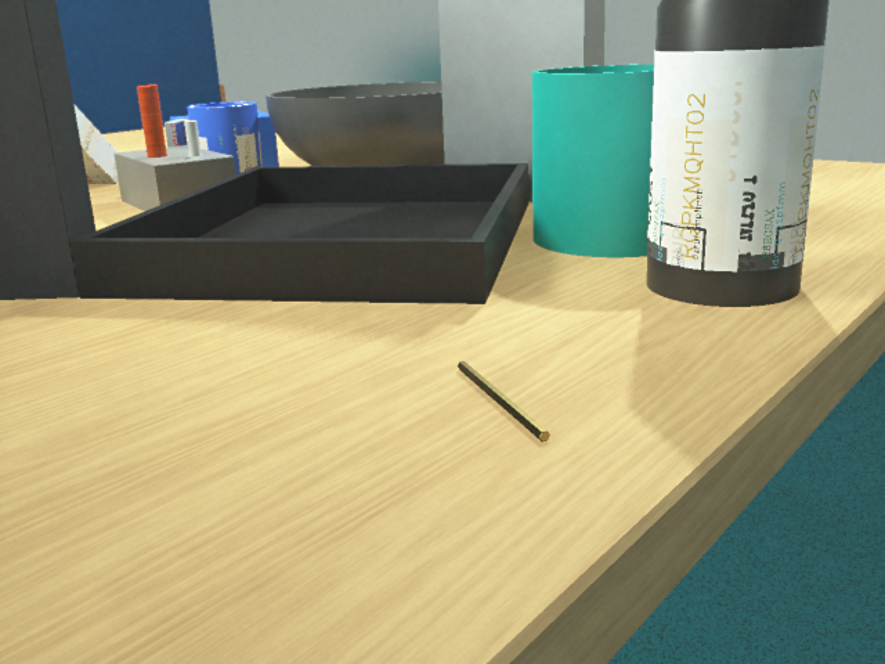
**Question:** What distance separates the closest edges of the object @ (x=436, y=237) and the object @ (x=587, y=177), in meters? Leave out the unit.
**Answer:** 0.01

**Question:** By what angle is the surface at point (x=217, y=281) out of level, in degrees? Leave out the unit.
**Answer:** 90

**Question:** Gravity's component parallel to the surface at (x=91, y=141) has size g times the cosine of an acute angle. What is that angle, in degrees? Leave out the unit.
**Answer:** 0

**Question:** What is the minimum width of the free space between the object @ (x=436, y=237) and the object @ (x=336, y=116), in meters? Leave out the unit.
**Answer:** 0.06

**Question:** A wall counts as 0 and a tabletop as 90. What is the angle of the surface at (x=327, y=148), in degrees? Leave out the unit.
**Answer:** 36

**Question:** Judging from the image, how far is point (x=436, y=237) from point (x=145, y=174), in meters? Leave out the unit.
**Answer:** 0.23

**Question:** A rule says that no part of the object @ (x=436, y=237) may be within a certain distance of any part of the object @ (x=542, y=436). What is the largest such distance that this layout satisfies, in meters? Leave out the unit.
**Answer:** 0.07

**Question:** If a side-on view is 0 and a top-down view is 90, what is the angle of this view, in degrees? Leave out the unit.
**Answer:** 19

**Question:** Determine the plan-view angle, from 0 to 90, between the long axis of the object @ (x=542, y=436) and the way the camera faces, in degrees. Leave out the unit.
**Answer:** 20

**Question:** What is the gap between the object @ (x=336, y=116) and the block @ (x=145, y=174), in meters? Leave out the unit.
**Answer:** 0.06

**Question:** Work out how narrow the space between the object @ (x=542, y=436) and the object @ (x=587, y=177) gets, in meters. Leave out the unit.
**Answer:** 0.16

